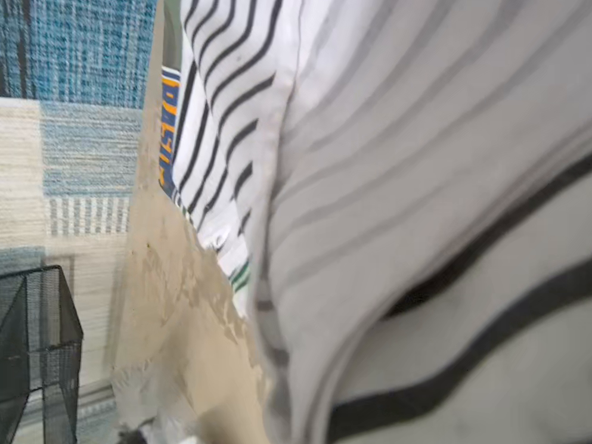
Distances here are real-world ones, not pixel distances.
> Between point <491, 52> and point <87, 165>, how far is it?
About 20.3 inches.
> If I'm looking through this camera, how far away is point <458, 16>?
About 4.3 inches.
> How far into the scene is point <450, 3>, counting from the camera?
About 4.4 inches.
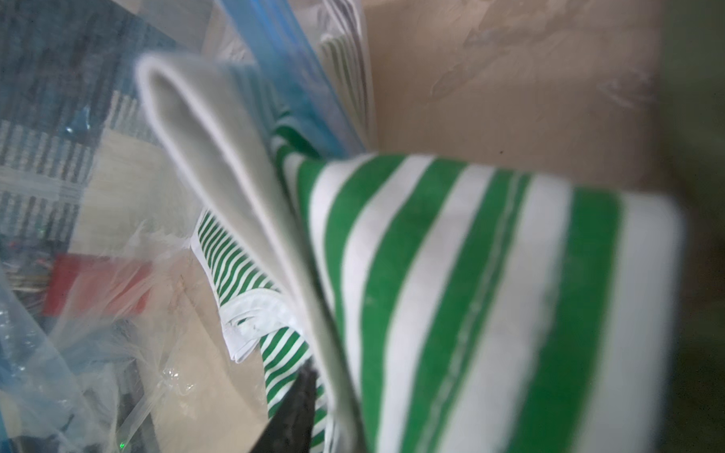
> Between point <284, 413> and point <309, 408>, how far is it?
About 0.5 inches.
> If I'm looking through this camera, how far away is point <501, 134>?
About 4.9 inches.
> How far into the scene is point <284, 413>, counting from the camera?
About 2.8 inches.
